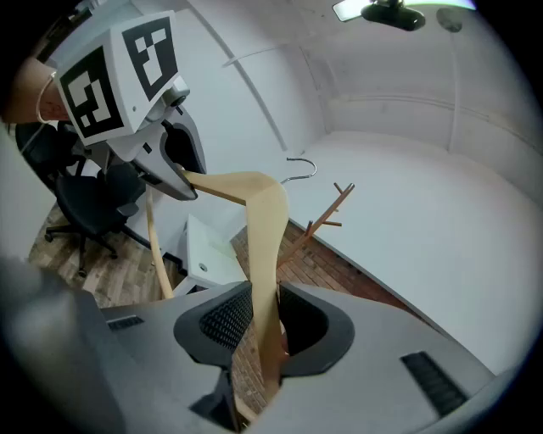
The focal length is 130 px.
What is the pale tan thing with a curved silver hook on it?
It is a wooden clothes hanger.
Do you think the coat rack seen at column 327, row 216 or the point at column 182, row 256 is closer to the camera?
the coat rack seen at column 327, row 216
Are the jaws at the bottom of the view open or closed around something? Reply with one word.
Closed
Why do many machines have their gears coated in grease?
Grease reduces friction and wear between the gear teeth as they turn.
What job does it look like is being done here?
Handling a clothes hanger with two grippers
